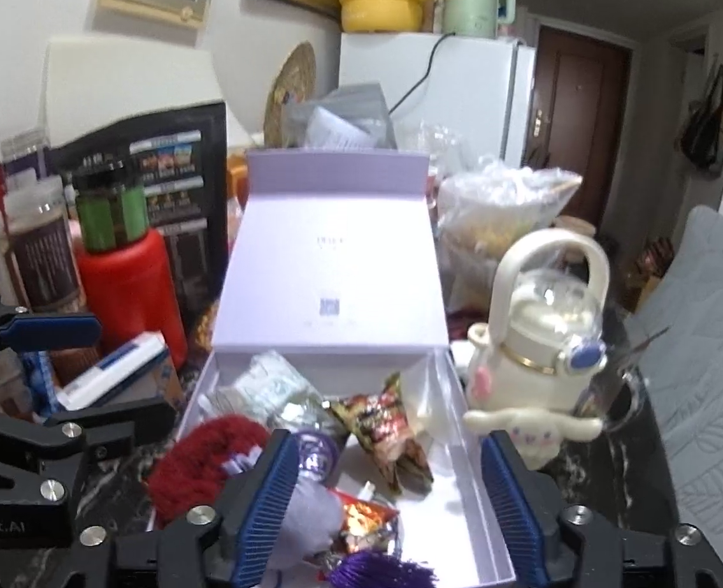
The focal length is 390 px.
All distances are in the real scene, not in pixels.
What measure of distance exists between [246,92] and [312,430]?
0.736 meters

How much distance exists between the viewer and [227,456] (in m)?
0.227

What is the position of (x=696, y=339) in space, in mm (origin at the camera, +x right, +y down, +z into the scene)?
(617, 67, 527)

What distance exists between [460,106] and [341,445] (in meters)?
0.891

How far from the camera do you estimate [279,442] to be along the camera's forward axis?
0.111 meters

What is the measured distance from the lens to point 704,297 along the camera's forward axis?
0.560 meters

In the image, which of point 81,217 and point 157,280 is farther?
point 157,280

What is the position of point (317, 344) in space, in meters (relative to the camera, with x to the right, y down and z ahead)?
(-0.040, 0.045, 0.350)

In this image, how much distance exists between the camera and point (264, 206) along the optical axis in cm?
46.0

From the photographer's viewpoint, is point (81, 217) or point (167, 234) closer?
point (81, 217)

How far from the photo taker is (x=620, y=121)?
2.823 metres

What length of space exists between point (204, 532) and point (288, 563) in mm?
158

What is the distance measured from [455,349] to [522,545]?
1.116ft

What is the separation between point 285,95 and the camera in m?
0.640

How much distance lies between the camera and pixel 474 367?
0.918 feet

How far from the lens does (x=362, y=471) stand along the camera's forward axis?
0.293 meters

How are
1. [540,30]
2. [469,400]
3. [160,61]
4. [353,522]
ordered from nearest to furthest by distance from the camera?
[353,522] < [469,400] < [160,61] < [540,30]

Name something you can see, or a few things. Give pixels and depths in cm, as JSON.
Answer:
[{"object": "pale green pouch", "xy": [271, 389], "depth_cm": 30.0}, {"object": "patterned triangular sachet", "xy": [386, 427], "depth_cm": 26.7}, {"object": "red jar", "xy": [134, 293], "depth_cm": 32.7}, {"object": "open lilac box", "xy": [488, 542], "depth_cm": 20.7}, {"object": "red fuzzy scrunchie", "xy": [201, 459], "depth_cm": 22.0}, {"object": "purple tassel", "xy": [386, 574], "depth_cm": 18.6}]
